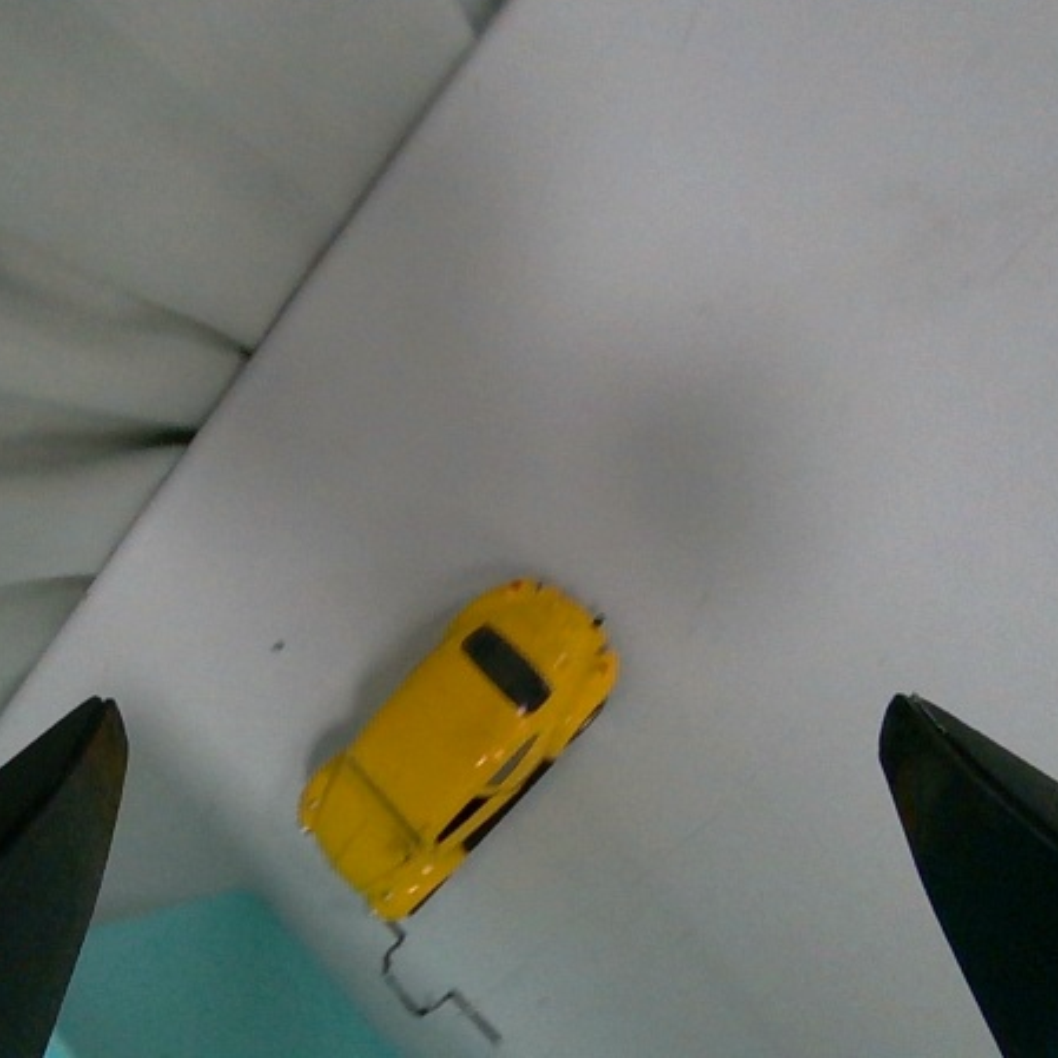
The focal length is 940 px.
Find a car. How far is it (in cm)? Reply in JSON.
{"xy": [524, 670], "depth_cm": 24.3}
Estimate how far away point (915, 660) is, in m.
0.239
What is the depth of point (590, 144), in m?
0.284
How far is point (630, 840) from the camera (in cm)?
26.2
